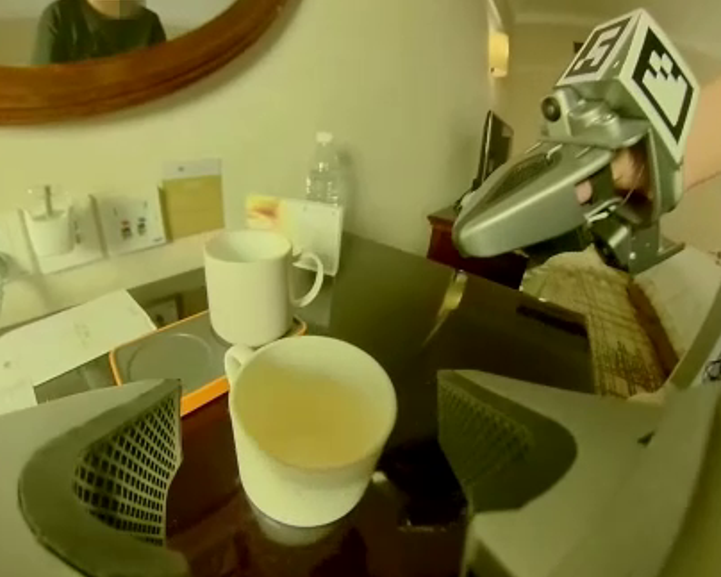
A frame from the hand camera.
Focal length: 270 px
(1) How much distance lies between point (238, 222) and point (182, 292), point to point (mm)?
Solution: 167 mm
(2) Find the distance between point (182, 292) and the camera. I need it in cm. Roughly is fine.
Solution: 33 cm
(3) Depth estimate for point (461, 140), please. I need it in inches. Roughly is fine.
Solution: 53 in
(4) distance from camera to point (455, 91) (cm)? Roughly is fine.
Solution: 111 cm
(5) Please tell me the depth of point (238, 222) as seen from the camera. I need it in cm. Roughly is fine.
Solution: 43 cm
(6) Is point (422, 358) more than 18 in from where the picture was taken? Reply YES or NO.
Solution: NO
